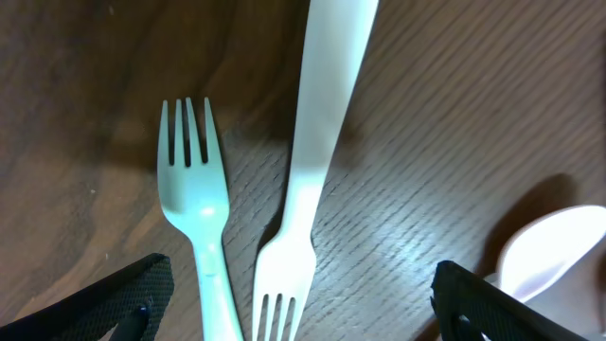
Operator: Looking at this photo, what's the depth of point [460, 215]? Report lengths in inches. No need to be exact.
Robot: 5 inches
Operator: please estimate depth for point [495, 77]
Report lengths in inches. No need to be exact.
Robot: 5 inches
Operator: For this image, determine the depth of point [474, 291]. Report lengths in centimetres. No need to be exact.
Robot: 7 centimetres
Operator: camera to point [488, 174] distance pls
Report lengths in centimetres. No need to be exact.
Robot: 13 centimetres
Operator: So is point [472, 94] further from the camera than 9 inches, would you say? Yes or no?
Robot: no
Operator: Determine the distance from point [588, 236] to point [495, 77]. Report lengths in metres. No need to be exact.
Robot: 0.08 metres
